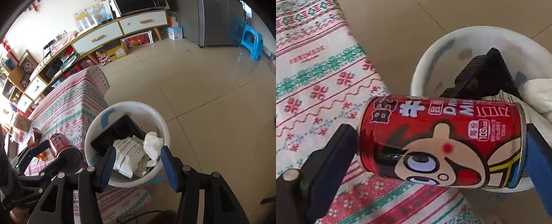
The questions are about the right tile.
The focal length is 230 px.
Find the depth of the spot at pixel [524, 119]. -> 0.107 meters
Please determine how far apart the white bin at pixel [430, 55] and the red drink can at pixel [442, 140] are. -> 0.138 meters
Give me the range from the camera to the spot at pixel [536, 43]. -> 0.241 meters
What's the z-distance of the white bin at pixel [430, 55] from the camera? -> 0.226 meters
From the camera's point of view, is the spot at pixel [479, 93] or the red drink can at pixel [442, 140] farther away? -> the spot at pixel [479, 93]
